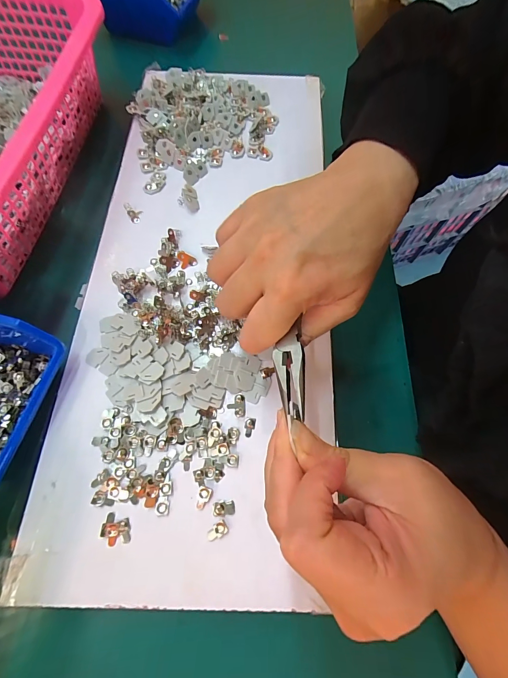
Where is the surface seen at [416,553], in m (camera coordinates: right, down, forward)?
(0.065, 0.083, 0.127)

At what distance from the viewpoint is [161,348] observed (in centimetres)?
25.2

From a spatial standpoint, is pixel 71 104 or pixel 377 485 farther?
pixel 71 104

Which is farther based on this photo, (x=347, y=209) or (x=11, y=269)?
(x=11, y=269)

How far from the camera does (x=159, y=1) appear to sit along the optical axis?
349 millimetres

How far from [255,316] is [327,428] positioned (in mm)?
109

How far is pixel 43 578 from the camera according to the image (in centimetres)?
21.4

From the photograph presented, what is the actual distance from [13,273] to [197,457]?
22.9 centimetres

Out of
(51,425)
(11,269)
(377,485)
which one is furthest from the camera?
(11,269)

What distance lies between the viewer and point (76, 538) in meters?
0.220

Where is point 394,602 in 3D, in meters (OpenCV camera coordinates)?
(0.051, 0.093, 0.117)

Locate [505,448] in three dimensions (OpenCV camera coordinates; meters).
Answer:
(0.136, 0.058, 0.166)

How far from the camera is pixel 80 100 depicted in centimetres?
31.5

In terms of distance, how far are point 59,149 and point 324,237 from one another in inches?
11.34

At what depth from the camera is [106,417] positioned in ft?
0.790

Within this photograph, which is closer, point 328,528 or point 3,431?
point 328,528

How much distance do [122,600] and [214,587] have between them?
5.5 centimetres

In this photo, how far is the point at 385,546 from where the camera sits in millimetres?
127

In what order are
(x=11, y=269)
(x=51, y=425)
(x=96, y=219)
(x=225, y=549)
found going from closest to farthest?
(x=225, y=549) → (x=51, y=425) → (x=11, y=269) → (x=96, y=219)

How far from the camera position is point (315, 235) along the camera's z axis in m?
0.162

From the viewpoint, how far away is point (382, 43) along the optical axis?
21.5 cm

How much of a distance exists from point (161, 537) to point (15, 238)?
0.856 feet

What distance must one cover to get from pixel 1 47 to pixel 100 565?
20.54 inches
